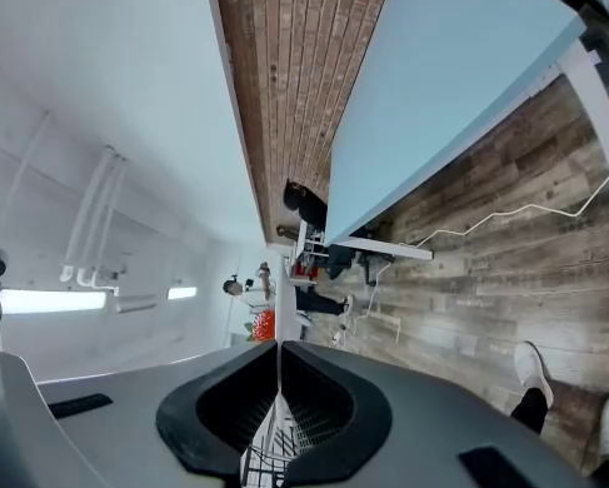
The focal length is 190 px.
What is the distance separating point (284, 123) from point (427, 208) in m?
1.214

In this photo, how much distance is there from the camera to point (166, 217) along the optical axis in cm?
280.8

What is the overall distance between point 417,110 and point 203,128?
1328 millimetres

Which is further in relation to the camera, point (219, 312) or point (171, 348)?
point (219, 312)

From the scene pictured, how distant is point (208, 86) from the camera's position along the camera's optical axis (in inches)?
30.91

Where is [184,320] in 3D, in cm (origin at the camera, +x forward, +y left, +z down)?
(397.3, 298.3, 196.2)

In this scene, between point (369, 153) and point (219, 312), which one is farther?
point (219, 312)

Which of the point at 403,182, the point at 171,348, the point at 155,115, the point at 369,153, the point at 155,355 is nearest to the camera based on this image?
the point at 403,182

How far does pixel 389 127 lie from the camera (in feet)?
1.627

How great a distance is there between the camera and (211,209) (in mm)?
2713

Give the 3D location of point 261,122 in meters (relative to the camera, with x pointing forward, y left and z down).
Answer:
(1.213, 0.290, -0.893)

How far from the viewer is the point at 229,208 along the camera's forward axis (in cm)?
258.9

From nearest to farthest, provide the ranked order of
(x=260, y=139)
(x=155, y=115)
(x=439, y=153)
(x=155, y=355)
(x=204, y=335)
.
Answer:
(x=439, y=153) < (x=155, y=115) < (x=260, y=139) < (x=155, y=355) < (x=204, y=335)

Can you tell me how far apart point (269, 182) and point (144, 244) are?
86.96 inches

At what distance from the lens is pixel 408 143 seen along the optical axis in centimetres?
40.1

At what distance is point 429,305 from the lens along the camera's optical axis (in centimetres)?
113.6

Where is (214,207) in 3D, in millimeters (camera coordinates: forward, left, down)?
(2580, 1330, -558)

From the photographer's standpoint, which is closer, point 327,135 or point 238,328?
point 327,135

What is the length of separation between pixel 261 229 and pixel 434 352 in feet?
10.094

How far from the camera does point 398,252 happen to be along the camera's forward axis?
3.853ft

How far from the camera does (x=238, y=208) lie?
2552 mm

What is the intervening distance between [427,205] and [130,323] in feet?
13.554

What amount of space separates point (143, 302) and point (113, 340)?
0.808 m
